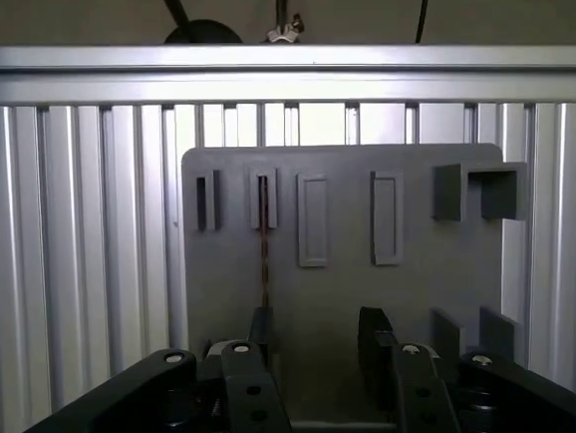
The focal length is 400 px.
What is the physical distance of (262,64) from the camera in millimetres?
252

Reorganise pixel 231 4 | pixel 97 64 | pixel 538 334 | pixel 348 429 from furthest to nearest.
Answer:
pixel 231 4 > pixel 538 334 > pixel 97 64 > pixel 348 429

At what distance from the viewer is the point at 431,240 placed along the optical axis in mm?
256

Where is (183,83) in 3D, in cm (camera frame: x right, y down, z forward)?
(-6.7, -8.6, 25.2)

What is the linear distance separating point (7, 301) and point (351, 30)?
1.022 m

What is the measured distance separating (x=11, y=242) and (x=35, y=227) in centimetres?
1.9

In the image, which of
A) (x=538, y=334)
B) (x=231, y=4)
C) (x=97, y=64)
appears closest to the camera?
(x=97, y=64)

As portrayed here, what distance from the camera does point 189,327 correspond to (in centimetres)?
25.3

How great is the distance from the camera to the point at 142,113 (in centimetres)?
25.2

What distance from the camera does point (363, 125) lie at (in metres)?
0.257

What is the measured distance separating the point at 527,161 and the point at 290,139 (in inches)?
6.31

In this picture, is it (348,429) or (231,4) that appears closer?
(348,429)

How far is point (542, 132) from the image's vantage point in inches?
10.30

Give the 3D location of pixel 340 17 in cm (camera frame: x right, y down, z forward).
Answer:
(13.9, -52.8, 103.9)

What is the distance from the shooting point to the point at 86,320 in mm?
259

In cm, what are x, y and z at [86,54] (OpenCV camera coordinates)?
(-12.8, -10.3, 24.7)

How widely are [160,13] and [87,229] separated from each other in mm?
939

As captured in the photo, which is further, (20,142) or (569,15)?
(569,15)

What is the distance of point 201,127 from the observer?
0.835ft

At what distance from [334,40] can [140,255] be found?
37.49 inches

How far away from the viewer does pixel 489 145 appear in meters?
0.256

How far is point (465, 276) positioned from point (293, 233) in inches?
4.63

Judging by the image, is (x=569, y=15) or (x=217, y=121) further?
(x=569, y=15)
